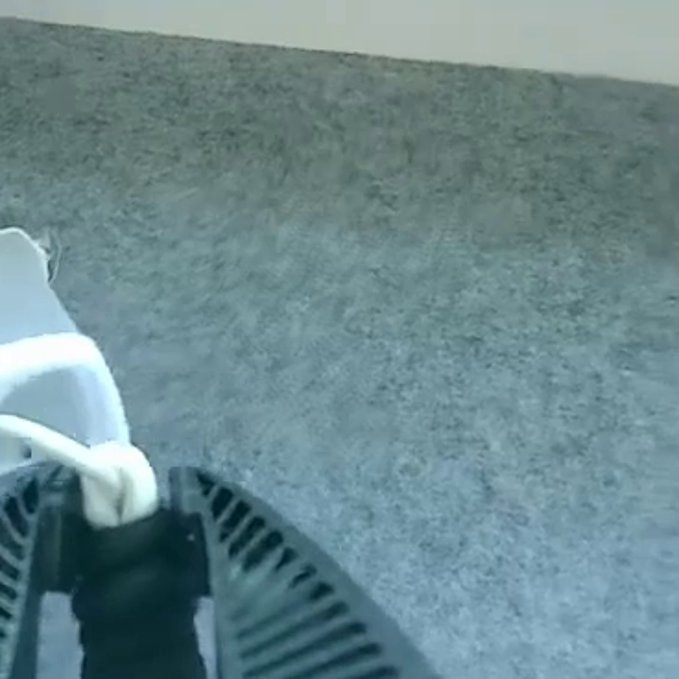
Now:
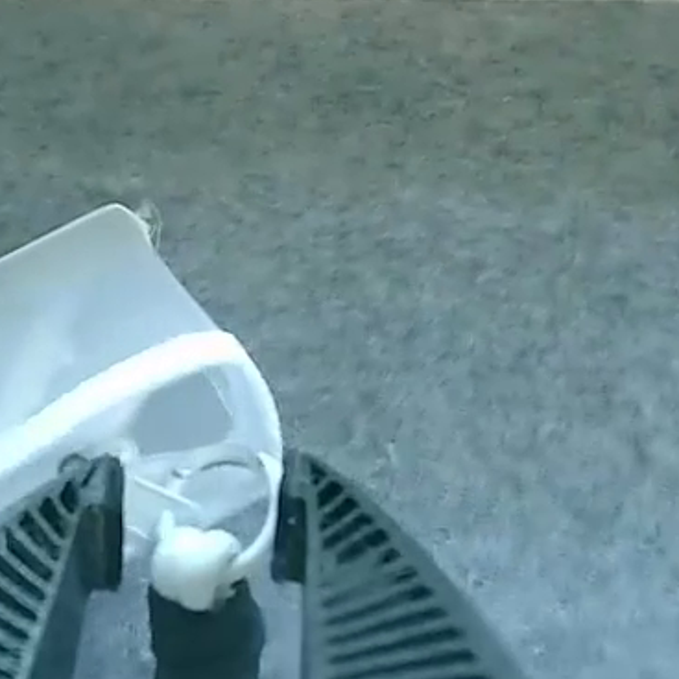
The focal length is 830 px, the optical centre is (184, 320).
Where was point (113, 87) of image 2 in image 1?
[0, 109]
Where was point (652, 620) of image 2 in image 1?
[492, 652]
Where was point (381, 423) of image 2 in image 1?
[242, 450]
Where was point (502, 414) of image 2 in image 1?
[360, 445]
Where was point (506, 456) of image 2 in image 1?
[361, 487]
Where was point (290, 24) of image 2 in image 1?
[181, 63]
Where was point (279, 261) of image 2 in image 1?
[153, 287]
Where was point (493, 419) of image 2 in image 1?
[351, 450]
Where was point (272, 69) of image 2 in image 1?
[160, 103]
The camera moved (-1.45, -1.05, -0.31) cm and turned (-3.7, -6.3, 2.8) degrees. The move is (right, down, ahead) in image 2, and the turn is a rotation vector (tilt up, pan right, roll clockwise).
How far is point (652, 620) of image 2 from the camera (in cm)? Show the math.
Same point in image 1: (492, 652)
Lens distortion: small
Corrected for the turn = (492, 652) rotated by (3.7, 6.3, -2.8) degrees = (607, 588)
Parallax in x = 607 - 652 = -45 px
Pixels from centre = 607 - 184 = 423 px
Depth = (focal length * move right - pixels from centre * move ahead) / parallax = (830 * (-1.45) - 423 * (-0.31)) / (-45) = (-1203.5 - (-131.13)) / (-45) = -1072.37 / (-45) = 23.8 cm
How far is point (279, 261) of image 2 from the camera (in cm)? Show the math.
Same point in image 1: (153, 287)
Lens distortion: small
Corrected for the turn = (153, 287) rotated by (3.7, 6.3, -2.8) degrees = (242, 232)
Parallax in x = 242 - 279 = -37 px
Pixels from centre = 242 - 184 = 58 px
Depth = (focal length * move right - pixels from centre * move ahead) / parallax = (830 * (-1.45) - 58 * (-0.31)) / (-37) = (-1203.5 - (-17.98)) / (-37) = -1185.52 / (-37) = 32.0 cm
